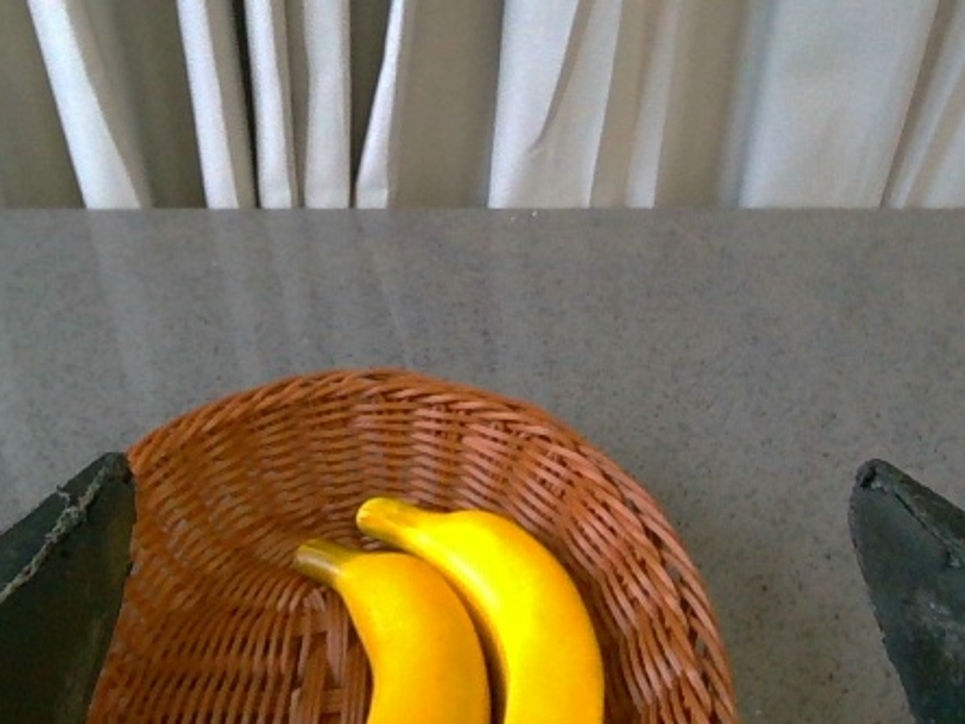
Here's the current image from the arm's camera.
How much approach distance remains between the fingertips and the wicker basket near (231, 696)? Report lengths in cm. Approximately 12.0 cm.
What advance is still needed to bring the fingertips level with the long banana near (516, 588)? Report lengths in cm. Approximately 12.8 cm.
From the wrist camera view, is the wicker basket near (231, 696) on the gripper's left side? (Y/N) Y.
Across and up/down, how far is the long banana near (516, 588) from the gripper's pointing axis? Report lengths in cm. Right 2.4 cm / down 16.6 cm.
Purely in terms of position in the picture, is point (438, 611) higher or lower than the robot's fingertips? Lower.
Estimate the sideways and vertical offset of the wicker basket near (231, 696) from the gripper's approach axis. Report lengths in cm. Left 7.7 cm / down 21.5 cm.
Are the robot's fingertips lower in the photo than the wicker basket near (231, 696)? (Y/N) N.
